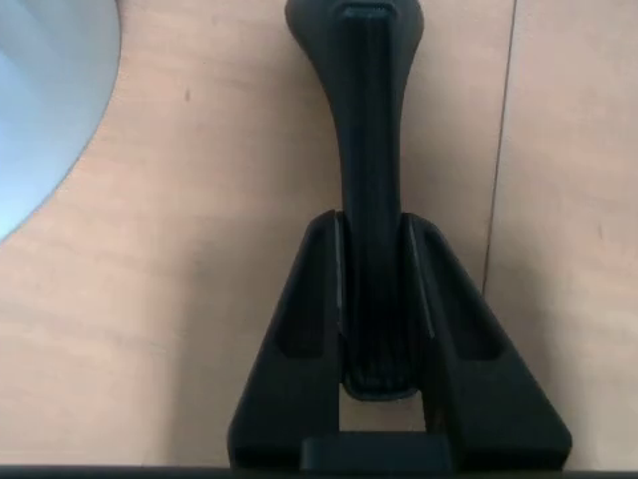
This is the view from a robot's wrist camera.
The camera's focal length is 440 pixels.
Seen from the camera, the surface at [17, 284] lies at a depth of 6 inches.
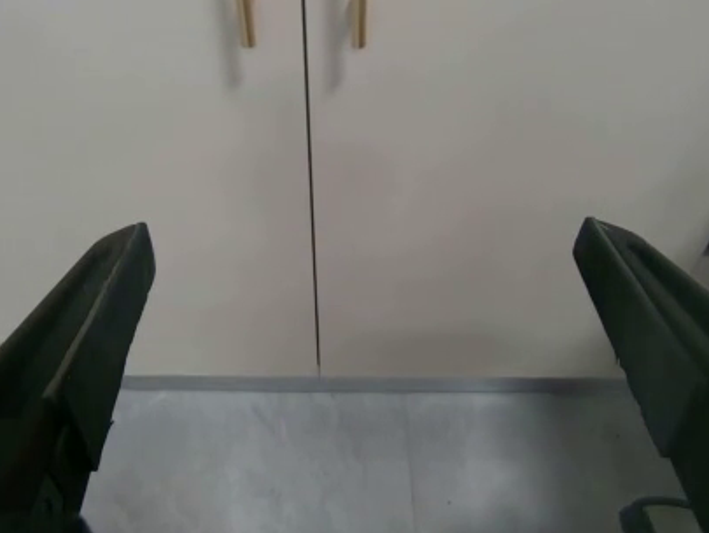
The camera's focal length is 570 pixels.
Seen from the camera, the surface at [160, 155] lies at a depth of 20 inches.
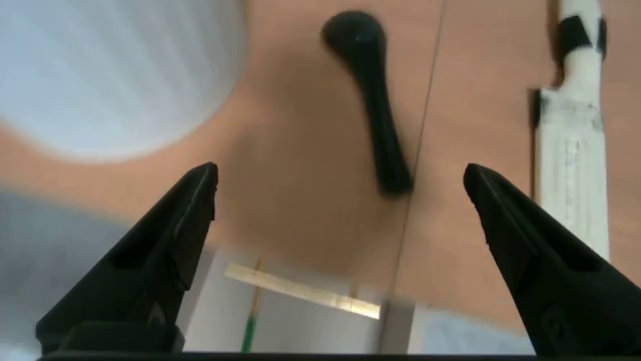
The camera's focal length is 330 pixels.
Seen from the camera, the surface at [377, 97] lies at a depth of 9 inches.
